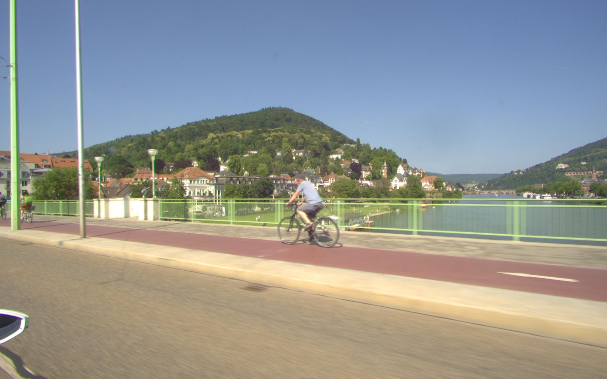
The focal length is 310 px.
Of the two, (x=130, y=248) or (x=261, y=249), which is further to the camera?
(x=130, y=248)

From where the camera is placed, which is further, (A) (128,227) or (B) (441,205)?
(A) (128,227)

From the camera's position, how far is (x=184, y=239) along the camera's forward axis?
30.1 feet

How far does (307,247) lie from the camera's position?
25.1 feet

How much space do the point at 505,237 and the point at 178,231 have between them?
398 inches

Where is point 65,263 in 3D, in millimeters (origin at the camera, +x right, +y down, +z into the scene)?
(-5512, 1520, 7172)

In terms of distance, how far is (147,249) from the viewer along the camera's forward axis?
7.78 m

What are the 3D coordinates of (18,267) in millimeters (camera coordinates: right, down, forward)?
(-6309, 1527, 6872)

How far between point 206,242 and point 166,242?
121cm

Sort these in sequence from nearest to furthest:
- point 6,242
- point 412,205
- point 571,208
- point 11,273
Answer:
point 11,273 → point 571,208 → point 412,205 → point 6,242

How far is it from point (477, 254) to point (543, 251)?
1.58m

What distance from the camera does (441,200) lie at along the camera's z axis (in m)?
8.78

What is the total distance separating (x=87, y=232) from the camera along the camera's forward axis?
1132 centimetres

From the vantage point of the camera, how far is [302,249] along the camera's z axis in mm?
7480

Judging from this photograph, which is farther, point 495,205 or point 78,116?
point 78,116

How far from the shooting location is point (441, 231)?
879 cm

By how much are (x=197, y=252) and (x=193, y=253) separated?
0.47 feet

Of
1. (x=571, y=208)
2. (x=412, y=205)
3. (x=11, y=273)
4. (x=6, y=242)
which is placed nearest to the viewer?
(x=11, y=273)

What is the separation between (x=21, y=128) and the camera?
44.0ft

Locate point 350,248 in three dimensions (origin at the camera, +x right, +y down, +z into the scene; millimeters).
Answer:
(1112, 1219, 7472)

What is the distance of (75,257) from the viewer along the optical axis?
793 centimetres

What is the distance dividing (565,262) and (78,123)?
43.3ft

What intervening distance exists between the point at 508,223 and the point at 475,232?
80 centimetres
